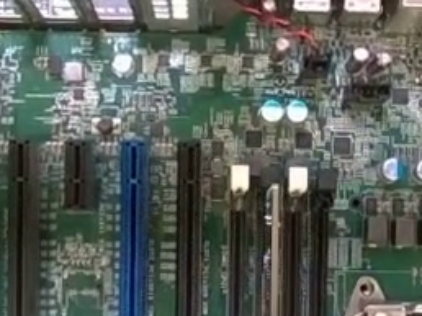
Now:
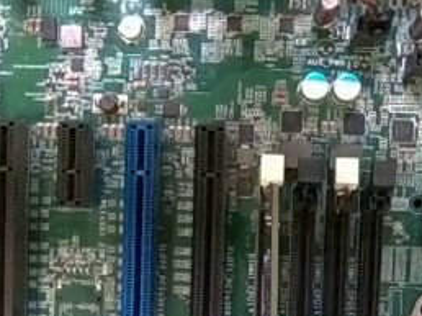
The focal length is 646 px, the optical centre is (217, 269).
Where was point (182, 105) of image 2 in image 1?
[165, 127]
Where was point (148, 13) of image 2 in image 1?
[136, 53]
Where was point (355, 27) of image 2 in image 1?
[302, 64]
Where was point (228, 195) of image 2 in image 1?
[204, 199]
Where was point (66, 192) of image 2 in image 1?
[73, 198]
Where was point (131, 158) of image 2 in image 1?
[126, 169]
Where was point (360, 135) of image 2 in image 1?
[309, 149]
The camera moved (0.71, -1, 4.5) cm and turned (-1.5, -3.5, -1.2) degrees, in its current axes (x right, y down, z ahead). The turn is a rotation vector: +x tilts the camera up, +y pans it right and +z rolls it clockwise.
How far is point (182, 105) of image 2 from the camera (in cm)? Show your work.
Match in image 1: (165, 127)
Lens distortion: small
Without the rotation = (165, 127) rotated by (1.5, 3.5, 1.2) degrees = (208, 109)
Parallax in x = 208 - 182 = 26 px
Pixels from centre = 208 - 217 = -9 px
Depth = (focal length * move right - pixels from centre * move ahead) / parallax = (646 * 0.71 - (-9) * 4.5) / 26 = (458.66 - (-40.5)) / 26 = 499.16 / 26 = 19.2 cm
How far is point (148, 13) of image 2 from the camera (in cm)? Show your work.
Match in image 1: (136, 53)
Lens distortion: small
Without the rotation = (136, 53) rotated by (1.5, 3.5, 1.2) degrees = (180, 34)
Parallax in x = 180 - 148 = 32 px
Pixels from centre = 180 - 217 = -37 px
Depth = (focal length * move right - pixels from centre * move ahead) / parallax = (646 * 0.71 - (-37) * 4.5) / 32 = (458.66 - (-166.5)) / 32 = 625.16 / 32 = 19.5 cm
